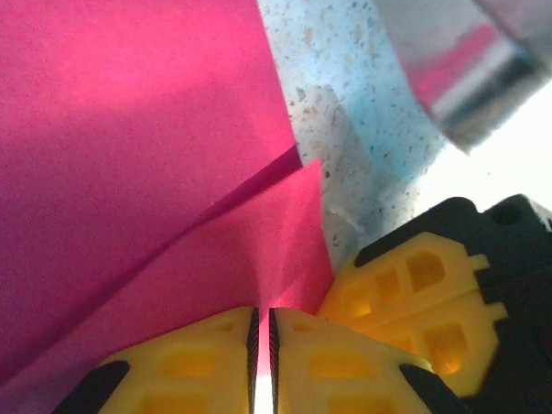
**Looking at this wrist-camera photo, should the end effector go up or down to be pointed right at the paper seen at [104, 139]?**
In the picture, up.

**quick check: the paper seen at [104, 139] left or right of the tool tip**
Left!

